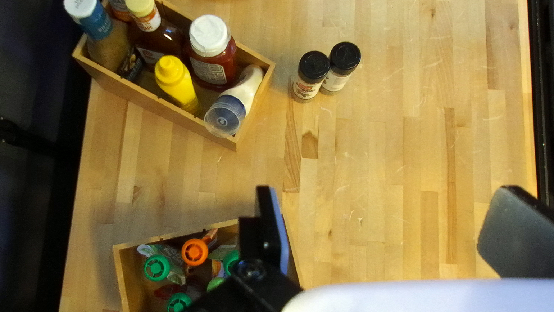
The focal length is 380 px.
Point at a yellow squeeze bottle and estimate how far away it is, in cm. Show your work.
Pixel: (173, 79)
Edges: (169, 94), (190, 76)
Apparent size = √((190 - 169)² + (94 - 76)²) = 28 px
Actual size ≈ 4.0 cm
Distance from the camera = focal length × actual size / apparent size = 380 × 4.0 / 28 = 54.3 cm
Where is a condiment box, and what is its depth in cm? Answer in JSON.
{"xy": [142, 93], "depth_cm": 57.2}
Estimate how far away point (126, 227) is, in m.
0.64
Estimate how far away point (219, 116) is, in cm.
55.2
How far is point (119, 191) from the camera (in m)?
0.65
